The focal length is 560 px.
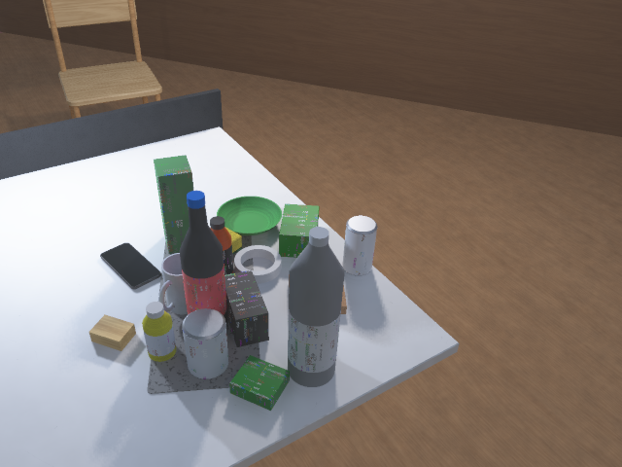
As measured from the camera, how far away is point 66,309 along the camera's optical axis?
3.702 ft

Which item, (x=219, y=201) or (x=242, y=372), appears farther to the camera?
(x=219, y=201)

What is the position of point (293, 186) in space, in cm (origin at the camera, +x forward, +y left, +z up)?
(290.2, 9.3, 24.3)

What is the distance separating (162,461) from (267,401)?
0.617 ft

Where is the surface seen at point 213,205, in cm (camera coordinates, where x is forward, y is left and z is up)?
(144.2, 25.1, 7.1)

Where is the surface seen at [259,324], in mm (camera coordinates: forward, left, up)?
(1047, 97, -169)

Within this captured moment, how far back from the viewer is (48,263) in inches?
48.81

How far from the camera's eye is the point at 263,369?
0.991m

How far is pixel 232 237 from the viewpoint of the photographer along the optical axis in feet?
4.173

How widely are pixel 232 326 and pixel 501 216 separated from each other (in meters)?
2.014

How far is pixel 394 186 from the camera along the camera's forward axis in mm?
2939

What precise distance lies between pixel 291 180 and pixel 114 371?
202.1 cm

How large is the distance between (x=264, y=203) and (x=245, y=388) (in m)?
0.571

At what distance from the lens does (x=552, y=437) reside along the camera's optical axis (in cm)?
178.4

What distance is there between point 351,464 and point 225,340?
2.955 feet

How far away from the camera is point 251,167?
1601mm

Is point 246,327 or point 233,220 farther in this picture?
point 233,220

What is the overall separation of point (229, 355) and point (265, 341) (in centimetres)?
7.5

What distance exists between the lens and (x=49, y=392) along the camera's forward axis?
97.0 cm

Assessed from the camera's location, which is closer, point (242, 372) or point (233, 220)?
point (242, 372)

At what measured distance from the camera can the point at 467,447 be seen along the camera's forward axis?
174.4 cm
